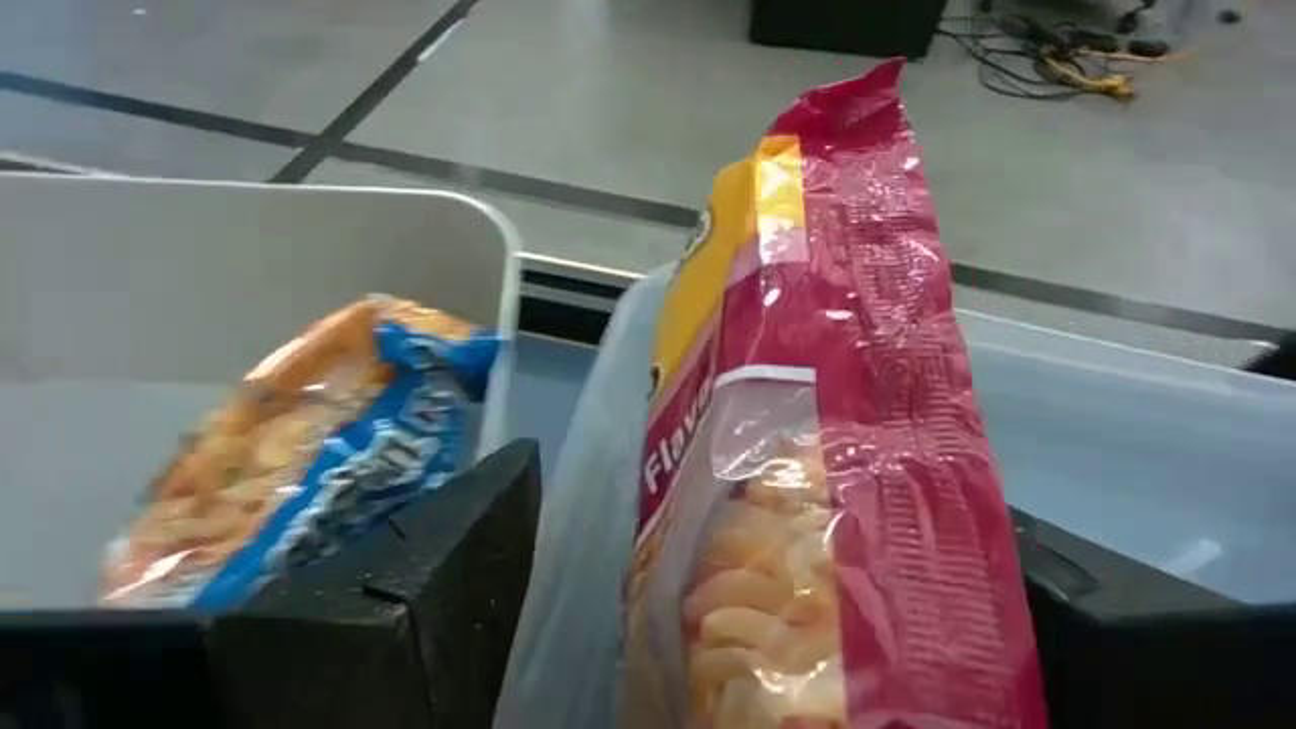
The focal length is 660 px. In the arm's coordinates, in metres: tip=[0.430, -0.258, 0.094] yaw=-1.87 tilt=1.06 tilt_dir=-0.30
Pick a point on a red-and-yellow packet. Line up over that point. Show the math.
Red-and-yellow packet: at (813, 406)
Where the gripper would land: (708, 470)
Gap right in the picture ≈ 0.009 m
Gap up in the picture ≈ -0.012 m, ignoring height (the point only appears above the landing spot because of the viewpoint)
Picture right, in the arm's axes = (cos(yaw), sin(yaw)) = (cos(-1.87), sin(-1.87)) = (-0.295, -0.956)
Picture up, in the arm's axes = (-sin(yaw), cos(yaw)) = (0.956, -0.295)
Move = gap right × picture right + gap up × picture up = 0.009 × (-0.295, -0.956) + (-0.012) × (0.956, -0.295) = (-0.014, -0.005) m
New position = tip + move = (0.430, -0.258) + (-0.014, -0.005) = (0.416, -0.263) m
Length of the move = √((-0.014)² + (-0.005)²) = 0.015 m
Already lined up (within 0.02 m)? 0.015 < 0.02, so yes
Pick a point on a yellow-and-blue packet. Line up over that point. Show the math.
Yellow-and-blue packet: at (304, 466)
Where the gripper would land: (708, 470)
Gap right in the picture ≈ -0.068 m
Gap up in the picture ≈ 0.002 m
Picture right, in the arm's axes = (cos(yaw), sin(yaw)) = (cos(-1.87), sin(-1.87)) = (-0.295, -0.956)
Picture up, in the arm's axes = (-sin(yaw), cos(yaw)) = (0.956, -0.295)
Move = gap right × picture right + gap up × picture up = -0.068 × (-0.295, -0.956) + 0.002 × (0.956, -0.295) = (0.022, 0.064) m
New position = tip + move = (0.430, -0.258) + (0.022, 0.064) = (0.452, -0.194) m
Length of the move = √(0.022² + 0.064²) = 0.068 m
Already lined up (within 0.02 m)? 0.068 ≥ 0.02, so no
